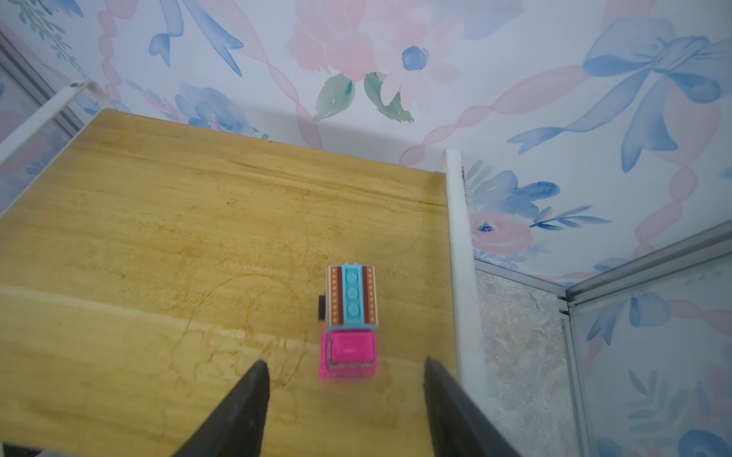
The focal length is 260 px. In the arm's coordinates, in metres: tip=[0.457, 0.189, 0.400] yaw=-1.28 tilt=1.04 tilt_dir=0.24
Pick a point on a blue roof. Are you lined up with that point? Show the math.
Blue roof: pixel (351, 301)
Going straight down, the gripper lands at: (335, 382)
Error right in the picture: about 0.005 m
Error up in the picture: about 0.030 m
Picture right, in the arm's axes = (cos(yaw), sin(yaw)) = (cos(-1.28), sin(-1.28)) = (0.287, -0.958)
Picture up, in the arm's axes = (-sin(yaw), cos(yaw)) = (0.958, 0.287)
Move = error right * picture right + error up * picture up = 0.005 * (0.287, -0.958) + 0.030 * (0.958, 0.287) = (0.030, 0.004) m
Target = tip + move = (0.457, 0.189) + (0.030, 0.004) = (0.487, 0.193) m
Length of the move = sqrt(0.030^2 + 0.004^2) = 0.030 m
Lined up (within 0.02 m)? 0.030 >= 0.02, so no
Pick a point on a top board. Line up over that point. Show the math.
Top board: pixel (198, 237)
Going straight down, the gripper lands at: (335, 382)
Error right in the picture: about -0.090 m
Error up in the picture: about 0.077 m
Picture right, in the arm's axes = (cos(yaw), sin(yaw)) = (cos(-1.28), sin(-1.28)) = (0.287, -0.958)
Picture up, in the arm's axes = (-sin(yaw), cos(yaw)) = (0.958, 0.287)
Move = error right * picture right + error up * picture up = -0.090 * (0.287, -0.958) + 0.077 * (0.958, 0.287) = (0.048, 0.108) m
Target = tip + move = (0.457, 0.189) + (0.048, 0.108) = (0.505, 0.297) m
Length of the move = sqrt(0.048^2 + 0.108^2) = 0.118 m
Lined up before moving (within 0.02 m)? 0.118 >= 0.02, so no
